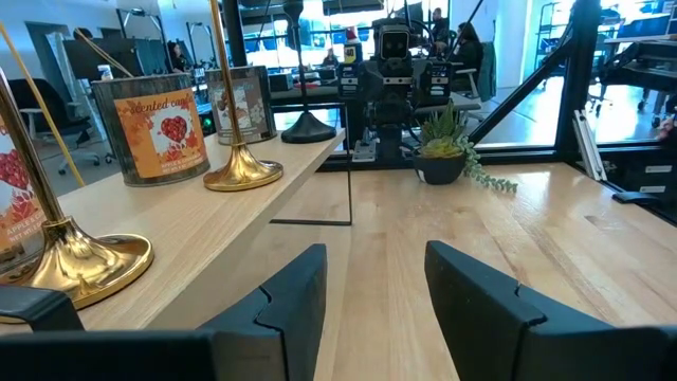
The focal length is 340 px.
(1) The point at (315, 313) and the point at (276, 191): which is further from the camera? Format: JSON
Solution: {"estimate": "point at (276, 191)"}
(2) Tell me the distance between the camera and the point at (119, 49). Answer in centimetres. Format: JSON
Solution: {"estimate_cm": 419.4}
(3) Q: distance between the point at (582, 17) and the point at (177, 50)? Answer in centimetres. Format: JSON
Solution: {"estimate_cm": 536.6}
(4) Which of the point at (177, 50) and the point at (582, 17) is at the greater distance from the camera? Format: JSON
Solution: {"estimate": "point at (177, 50)"}
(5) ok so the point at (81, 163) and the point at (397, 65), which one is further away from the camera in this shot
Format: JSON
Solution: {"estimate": "point at (81, 163)"}
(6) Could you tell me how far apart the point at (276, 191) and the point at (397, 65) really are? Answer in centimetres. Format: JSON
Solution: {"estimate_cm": 40.5}
